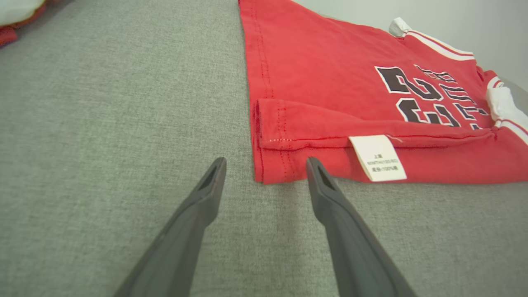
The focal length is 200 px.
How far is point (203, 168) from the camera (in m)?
0.111
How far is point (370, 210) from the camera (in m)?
0.123
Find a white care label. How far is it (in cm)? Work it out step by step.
Location: (377, 158)
Edges: (368, 135), (388, 180)
Size in pixels = sqrt((388 - 368)^2 + (180 - 135)^2) = 49 px
Real size ≈ 3.0 cm
Distance = focal length * real size / size in pixels = 200 * 3.0 / 49 = 12.2 cm
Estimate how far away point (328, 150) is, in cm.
12.2
